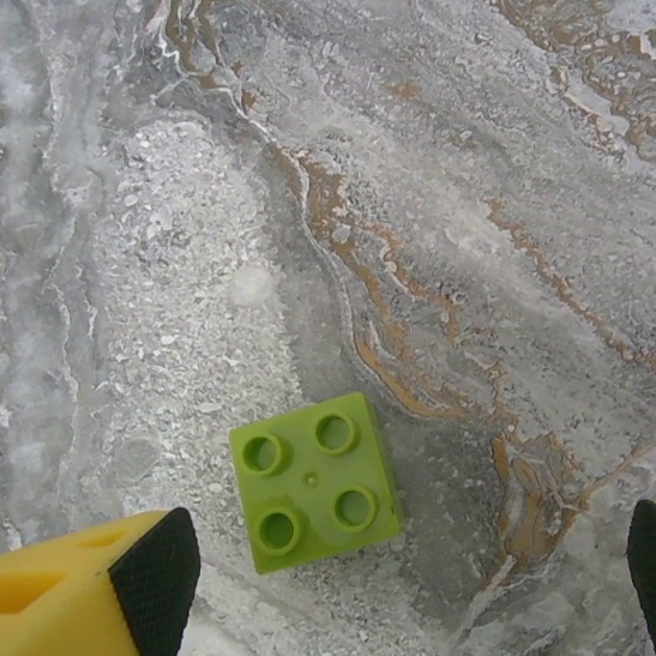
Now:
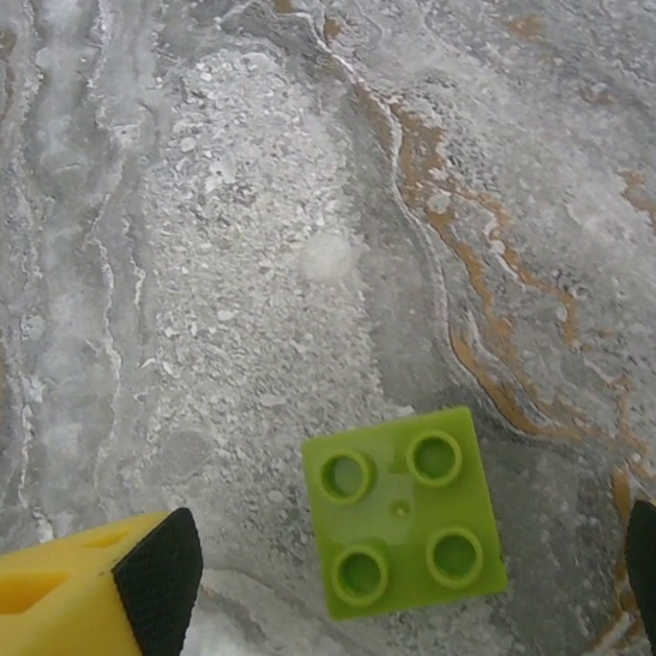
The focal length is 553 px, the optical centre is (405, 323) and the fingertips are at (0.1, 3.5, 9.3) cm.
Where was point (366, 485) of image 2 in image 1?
[280, 459]
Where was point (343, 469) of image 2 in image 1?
[262, 450]
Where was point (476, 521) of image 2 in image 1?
[369, 479]
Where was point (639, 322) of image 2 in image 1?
[507, 318]
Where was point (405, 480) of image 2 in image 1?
[313, 454]
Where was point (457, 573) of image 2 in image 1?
[355, 521]
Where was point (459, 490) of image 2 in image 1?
[354, 455]
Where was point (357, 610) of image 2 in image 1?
[277, 560]
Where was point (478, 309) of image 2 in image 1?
[377, 318]
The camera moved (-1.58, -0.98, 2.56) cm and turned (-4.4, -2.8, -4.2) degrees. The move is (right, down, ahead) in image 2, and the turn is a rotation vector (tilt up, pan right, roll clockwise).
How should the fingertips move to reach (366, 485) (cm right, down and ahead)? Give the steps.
Match in image 1: (280, 459)
Lens distortion: small
With the camera's turn undone = (280, 459) rotated by (4.4, 2.8, 4.2) degrees = (302, 405)
Parallax in y = 405 - 485 = -80 px
Pixels from centre = 405 - 323 = 82 px
Depth = (focal length * move down - pixels from centre * move ahead) / parallax = (553 * (-0.98) - 82 * 2.56) / (-80) = (-541.94 - 209.92) / (-80) = -751.86 / (-80) = 9.4 cm
Right of the camera = (x - centre x) * depth / focal length = (366 - 405) * 9.4 / 553 = -0.7 cm
Down from the camera = (y - centre y) * depth / focal length = (485 - 323) * 9.4 / 553 = 2.8 cm
Offset = (right, down, depth) - fingertips = (-0.7, 2.8, 9.4) - (0.1, 3.5, 9.3) = (-0.8, -0.7, 0.1) cm
Between the fingers? yes
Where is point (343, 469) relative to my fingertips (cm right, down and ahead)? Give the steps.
Match in image 1: (262, 450)
Lens distortion: small
With the camera's turn undone = (262, 450) rotated by (4.4, 2.8, 4.2) degrees = (285, 395)
Parallax in y = 395 - 469 = -74 px
Pixels from centre = 395 - 323 = 72 px
Depth = (focal length * move down - pixels from centre * move ahead) / parallax = (553 * (-0.98) - 72 * 2.56) / (-74) = (-541.94 - 184.32) / (-74) = -726.26 / (-74) = 9.8 cm
Right of the camera = (x - centre x) * depth / focal length = (343 - 405) * 9.8 / 553 = -1.1 cm
Down from the camera = (y - centre y) * depth / focal length = (469 - 323) * 9.8 / 553 = 2.6 cm
Offset = (right, down, depth) - fingertips = (-1.1, 2.6, 9.8) - (0.1, 3.5, 9.3) = (-1.2, -0.9, 0.5) cm
Between the fingers? maybe
